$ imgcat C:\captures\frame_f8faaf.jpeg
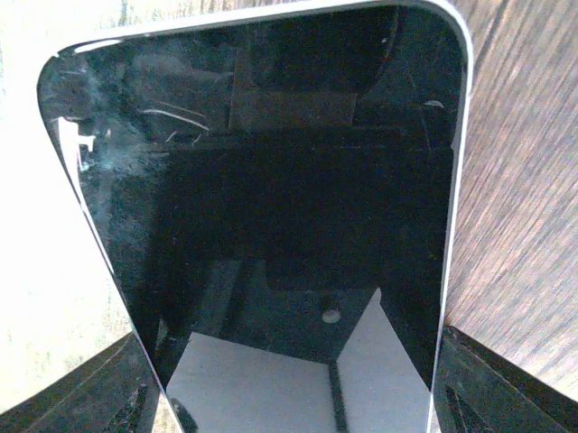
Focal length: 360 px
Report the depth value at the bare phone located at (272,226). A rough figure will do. Estimated at 7 cm.
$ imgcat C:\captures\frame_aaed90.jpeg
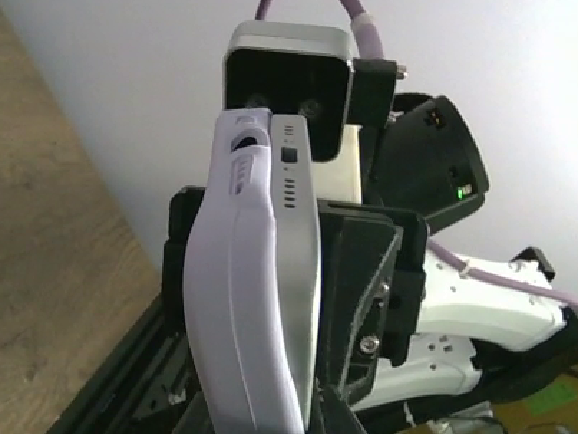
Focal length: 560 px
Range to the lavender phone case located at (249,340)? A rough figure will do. Somewhere near 8 cm.
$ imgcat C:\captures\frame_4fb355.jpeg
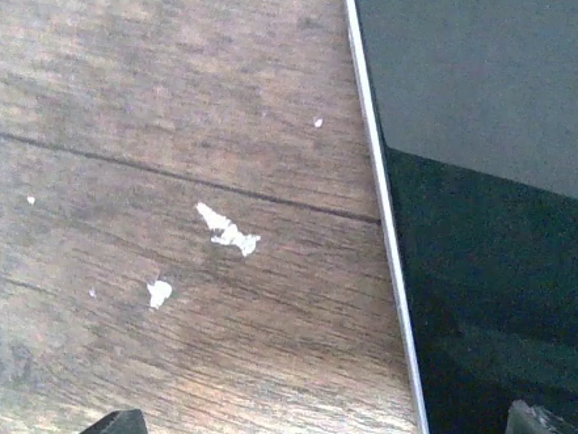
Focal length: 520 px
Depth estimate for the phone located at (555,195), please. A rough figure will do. 9 cm, roughly.
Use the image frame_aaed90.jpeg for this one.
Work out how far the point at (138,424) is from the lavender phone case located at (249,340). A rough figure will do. 51 cm or so.
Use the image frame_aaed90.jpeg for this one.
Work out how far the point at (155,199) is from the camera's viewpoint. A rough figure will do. Close to 80 cm.
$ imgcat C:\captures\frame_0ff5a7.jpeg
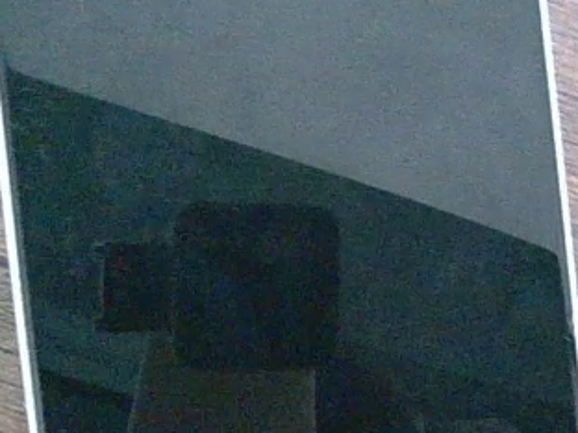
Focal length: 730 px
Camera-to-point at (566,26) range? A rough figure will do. It's about 11 cm away.
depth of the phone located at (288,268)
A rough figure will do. Somewhere near 9 cm.
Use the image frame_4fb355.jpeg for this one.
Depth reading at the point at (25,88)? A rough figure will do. Its depth is about 11 cm.
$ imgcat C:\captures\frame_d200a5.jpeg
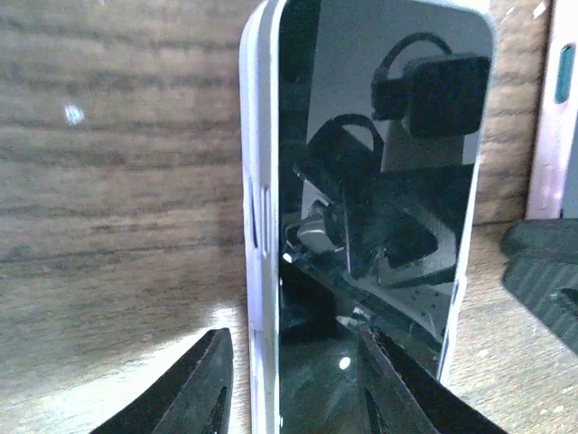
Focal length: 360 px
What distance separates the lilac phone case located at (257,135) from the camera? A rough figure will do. Roughly 9 cm from the viewpoint.
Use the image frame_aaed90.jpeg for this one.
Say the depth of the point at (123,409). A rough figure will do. Depth: 56 cm.
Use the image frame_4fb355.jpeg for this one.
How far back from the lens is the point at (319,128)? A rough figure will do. About 11 cm from the camera.
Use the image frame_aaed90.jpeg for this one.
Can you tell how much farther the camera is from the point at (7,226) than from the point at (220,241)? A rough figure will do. That's about 44 cm.
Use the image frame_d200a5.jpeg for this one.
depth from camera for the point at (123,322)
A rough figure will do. The point at (123,322) sits about 10 cm away.
